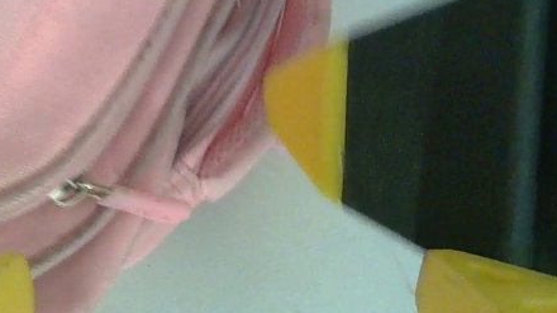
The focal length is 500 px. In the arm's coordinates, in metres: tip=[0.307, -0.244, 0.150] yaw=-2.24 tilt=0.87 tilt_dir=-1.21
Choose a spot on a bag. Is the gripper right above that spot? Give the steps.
Bag: at (103, 91)
Where the gripper would land: (91, 257)
Error right in the image ≈ -0.008 m (as if seen from straight overhead; perspective puts the point's pixel right of the landing spot)
Error up in the image ≈ 0.049 m
Image right, in the arm's axes = (cos(yaw), sin(yaw)) = (cos(-2.24), sin(-2.24)) = (-0.620, -0.784)
Image up, in the arm's axes = (-sin(yaw), cos(yaw)) = (0.784, -0.620)
Move = error right × image right + error up × image up = -0.008 × (-0.620, -0.784) + 0.049 × (0.784, -0.620) = (0.043, -0.024) m
Target = tip + move = (0.307, -0.244) + (0.043, -0.024) = (0.350, -0.268) m
Length of the move = √(0.043² + (-0.024)²) = 0.049 m
Lined up (within 0.02 m)? 0.049 ≥ 0.02, so no
